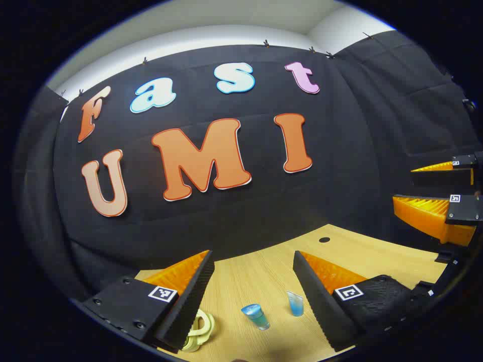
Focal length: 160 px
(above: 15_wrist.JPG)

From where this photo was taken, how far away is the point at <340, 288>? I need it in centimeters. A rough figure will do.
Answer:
Around 6 cm
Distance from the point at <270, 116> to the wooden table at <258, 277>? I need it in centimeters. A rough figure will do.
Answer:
Around 84 cm
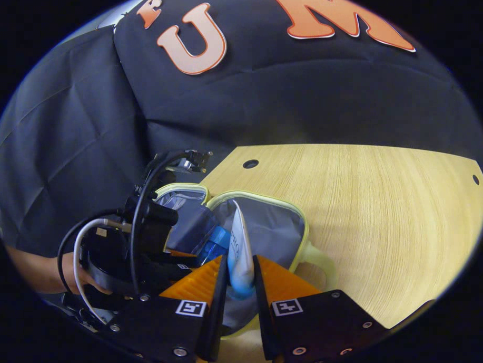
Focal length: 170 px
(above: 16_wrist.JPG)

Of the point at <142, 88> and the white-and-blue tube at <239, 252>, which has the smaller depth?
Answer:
The white-and-blue tube at <239, 252>
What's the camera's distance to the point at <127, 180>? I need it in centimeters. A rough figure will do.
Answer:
Around 62 cm
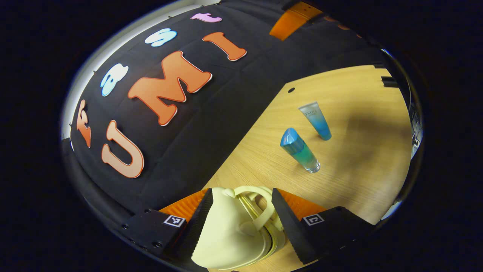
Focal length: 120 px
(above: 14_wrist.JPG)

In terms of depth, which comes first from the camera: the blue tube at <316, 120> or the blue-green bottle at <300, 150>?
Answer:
The blue-green bottle
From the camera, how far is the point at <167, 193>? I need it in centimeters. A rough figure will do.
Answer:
Around 61 cm
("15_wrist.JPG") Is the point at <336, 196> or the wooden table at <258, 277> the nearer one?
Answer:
The wooden table at <258, 277>
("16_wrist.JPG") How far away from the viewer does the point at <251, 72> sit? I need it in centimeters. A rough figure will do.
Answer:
Around 37 cm
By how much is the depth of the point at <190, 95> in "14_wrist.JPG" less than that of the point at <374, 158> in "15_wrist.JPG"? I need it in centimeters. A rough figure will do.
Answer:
25 cm
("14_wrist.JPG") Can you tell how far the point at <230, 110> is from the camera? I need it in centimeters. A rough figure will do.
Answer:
Around 69 cm
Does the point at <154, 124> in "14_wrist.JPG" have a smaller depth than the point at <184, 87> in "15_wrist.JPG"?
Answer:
Yes
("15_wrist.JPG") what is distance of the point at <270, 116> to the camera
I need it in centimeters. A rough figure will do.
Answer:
Around 72 cm
